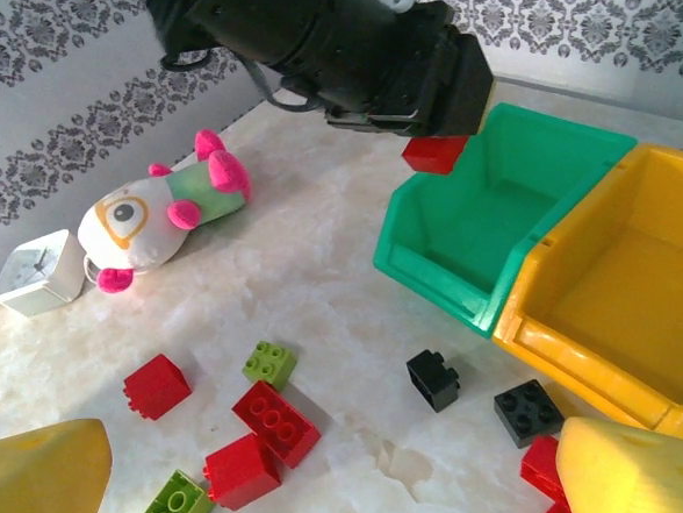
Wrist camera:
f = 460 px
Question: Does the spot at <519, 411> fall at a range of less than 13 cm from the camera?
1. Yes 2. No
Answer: 2. No

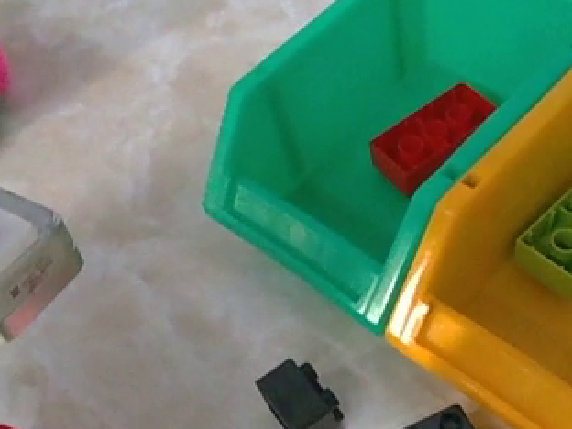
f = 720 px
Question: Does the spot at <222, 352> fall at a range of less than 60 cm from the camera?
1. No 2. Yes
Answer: 2. Yes

